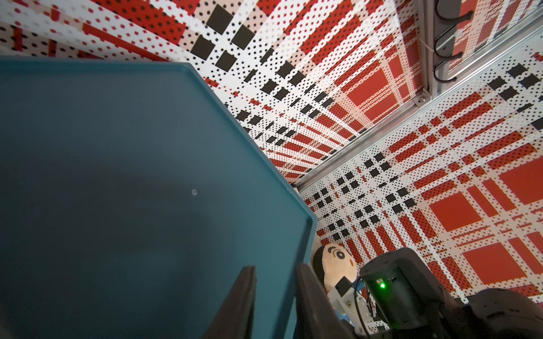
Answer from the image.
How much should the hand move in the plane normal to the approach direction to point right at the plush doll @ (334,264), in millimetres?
148 right / 308 down
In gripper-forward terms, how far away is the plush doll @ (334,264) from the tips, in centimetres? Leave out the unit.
24.3
